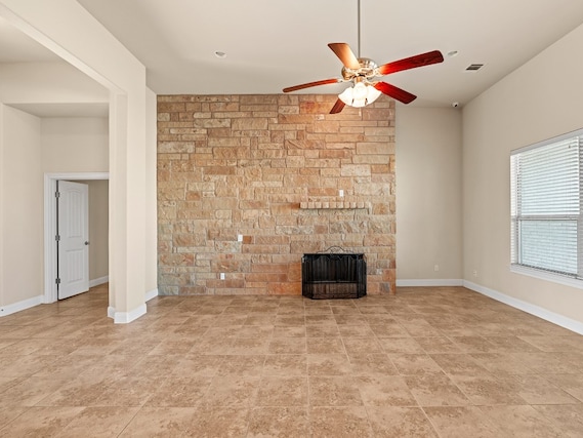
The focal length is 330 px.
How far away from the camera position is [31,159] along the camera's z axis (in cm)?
503

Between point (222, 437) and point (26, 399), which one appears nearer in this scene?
point (222, 437)

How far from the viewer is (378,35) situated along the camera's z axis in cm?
374

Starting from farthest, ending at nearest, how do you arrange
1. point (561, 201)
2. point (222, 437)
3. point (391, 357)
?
point (561, 201)
point (391, 357)
point (222, 437)

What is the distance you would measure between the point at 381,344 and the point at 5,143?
18.0 ft

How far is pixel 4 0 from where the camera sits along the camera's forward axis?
247 centimetres

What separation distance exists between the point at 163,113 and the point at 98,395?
178 inches

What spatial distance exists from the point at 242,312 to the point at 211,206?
1.95 m

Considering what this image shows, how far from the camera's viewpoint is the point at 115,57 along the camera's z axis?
3933 mm

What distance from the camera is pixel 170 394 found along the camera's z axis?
241cm

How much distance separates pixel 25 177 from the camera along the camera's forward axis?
16.2ft

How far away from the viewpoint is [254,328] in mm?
3868

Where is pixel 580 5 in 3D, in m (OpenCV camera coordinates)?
(2.81, -2.07, 3.13)

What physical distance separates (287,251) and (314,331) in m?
2.06

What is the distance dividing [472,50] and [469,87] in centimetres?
129

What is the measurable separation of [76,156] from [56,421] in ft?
13.9

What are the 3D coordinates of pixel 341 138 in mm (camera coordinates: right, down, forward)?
(857, -1359, 5598)

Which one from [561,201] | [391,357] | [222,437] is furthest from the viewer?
[561,201]

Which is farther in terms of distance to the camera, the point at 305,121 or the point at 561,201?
the point at 305,121

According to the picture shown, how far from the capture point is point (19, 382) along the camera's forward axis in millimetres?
2655

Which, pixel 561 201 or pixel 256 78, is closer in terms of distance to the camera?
pixel 561 201

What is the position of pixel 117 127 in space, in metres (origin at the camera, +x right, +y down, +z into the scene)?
(-2.16, -1.13, 4.17)

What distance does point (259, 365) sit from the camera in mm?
2851
